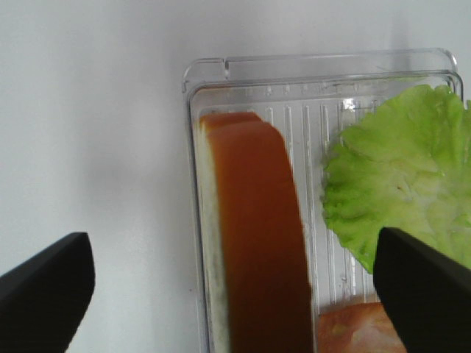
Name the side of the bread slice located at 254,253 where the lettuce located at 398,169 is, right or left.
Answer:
right
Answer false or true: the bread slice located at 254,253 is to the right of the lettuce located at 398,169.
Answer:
false
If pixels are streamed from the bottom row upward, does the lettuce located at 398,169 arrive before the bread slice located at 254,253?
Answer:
no
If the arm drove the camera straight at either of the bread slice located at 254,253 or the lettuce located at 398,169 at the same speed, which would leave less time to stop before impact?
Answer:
the bread slice
